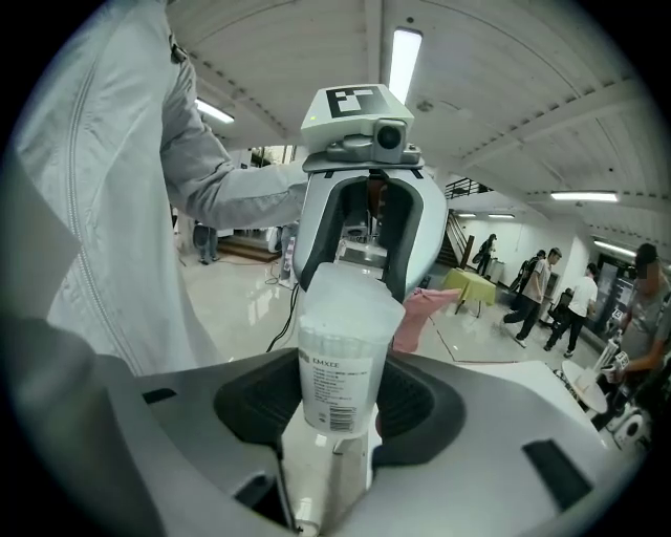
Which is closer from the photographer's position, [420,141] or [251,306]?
[251,306]

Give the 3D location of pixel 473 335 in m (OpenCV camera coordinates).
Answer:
(2.057, 0.980, 1.949)

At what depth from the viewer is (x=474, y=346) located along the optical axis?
5.605 feet

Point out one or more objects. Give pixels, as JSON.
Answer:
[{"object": "cotton swab container", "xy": [338, 362]}]

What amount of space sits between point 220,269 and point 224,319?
5.497 feet

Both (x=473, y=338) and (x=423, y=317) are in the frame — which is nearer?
(x=423, y=317)

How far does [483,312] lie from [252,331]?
4.226 m

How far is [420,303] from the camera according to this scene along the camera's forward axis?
0.757 m

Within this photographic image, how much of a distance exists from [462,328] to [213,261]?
503.2 cm

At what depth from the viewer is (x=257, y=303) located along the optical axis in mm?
2036

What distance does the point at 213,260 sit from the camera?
10.183 ft

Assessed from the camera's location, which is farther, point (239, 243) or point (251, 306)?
point (239, 243)

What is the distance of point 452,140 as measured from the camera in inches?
82.73

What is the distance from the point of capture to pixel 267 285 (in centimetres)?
251.8

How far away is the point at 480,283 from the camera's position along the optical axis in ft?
7.360

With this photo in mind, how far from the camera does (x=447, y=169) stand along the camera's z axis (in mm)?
2856

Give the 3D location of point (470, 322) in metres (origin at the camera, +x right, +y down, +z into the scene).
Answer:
(2.276, 0.891, 2.274)

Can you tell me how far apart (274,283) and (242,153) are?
522.7 cm
